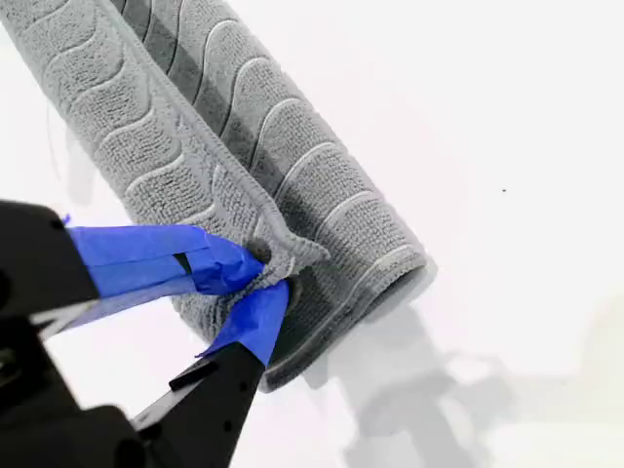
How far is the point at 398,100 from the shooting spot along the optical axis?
0.572 feet

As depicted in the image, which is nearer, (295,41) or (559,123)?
(559,123)

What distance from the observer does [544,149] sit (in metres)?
0.148

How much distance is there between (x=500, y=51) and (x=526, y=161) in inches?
1.50

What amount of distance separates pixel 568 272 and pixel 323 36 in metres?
0.134

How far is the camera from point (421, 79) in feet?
0.550

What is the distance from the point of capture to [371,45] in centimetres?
17.8

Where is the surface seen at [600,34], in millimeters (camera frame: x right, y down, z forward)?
(86, -60, 133)

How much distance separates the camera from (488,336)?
16.5cm

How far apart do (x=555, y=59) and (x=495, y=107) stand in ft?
0.073

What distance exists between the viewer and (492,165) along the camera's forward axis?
6.22 inches

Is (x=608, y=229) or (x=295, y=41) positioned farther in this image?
(x=295, y=41)

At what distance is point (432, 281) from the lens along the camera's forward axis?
0.175 meters

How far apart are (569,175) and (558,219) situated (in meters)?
0.015

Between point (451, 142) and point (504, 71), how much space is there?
29mm

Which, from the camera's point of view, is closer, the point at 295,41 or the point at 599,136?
the point at 599,136

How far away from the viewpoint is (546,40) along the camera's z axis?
141 mm

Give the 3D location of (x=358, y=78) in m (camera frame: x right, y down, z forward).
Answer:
(0.018, -0.064, 0.183)

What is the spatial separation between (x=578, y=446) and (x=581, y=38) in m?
0.133

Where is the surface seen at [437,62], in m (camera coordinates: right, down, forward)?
(0.045, -0.063, 0.163)

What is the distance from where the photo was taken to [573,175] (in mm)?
143
